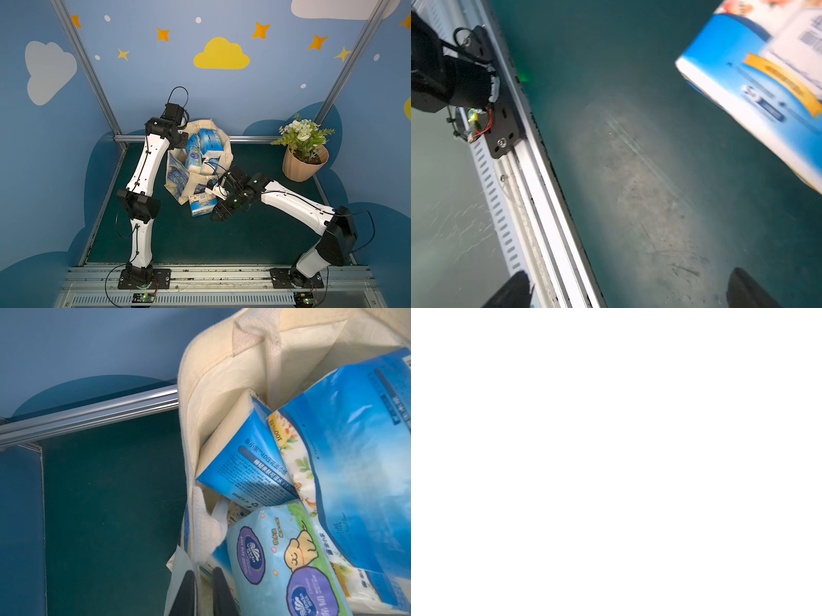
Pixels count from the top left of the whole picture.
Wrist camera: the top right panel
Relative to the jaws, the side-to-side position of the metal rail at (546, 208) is 10 cm left.
